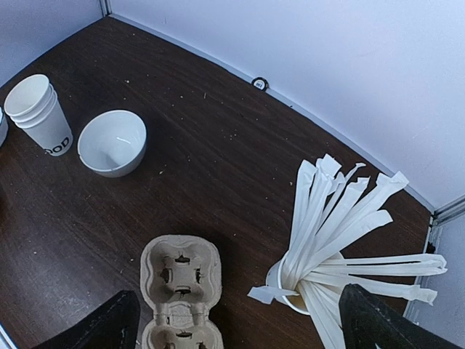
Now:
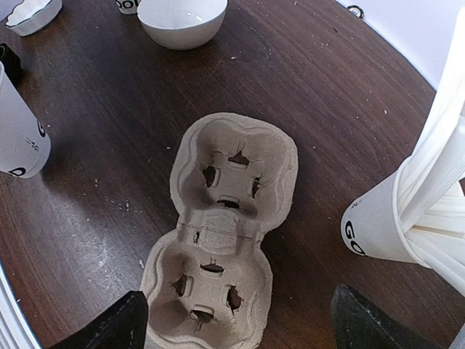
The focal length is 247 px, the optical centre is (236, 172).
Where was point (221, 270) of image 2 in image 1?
[190, 334]
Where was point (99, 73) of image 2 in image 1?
[62, 202]
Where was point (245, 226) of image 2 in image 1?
[196, 307]
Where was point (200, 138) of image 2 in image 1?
[152, 256]
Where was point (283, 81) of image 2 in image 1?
[203, 185]
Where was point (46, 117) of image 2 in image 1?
[30, 245]
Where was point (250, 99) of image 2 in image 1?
[180, 208]
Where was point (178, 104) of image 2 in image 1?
[129, 223]
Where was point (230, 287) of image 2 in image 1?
[199, 344]
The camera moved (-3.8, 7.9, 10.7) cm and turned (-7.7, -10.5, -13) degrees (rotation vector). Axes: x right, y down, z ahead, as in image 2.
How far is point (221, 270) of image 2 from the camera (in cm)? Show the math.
In image 1: (190, 334)
Lens distortion: too large to triangulate
Estimated depth ≈ 22.4 cm
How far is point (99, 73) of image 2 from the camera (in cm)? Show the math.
In image 1: (62, 202)
Lens distortion: too large to triangulate
Estimated depth ≈ 29.1 cm
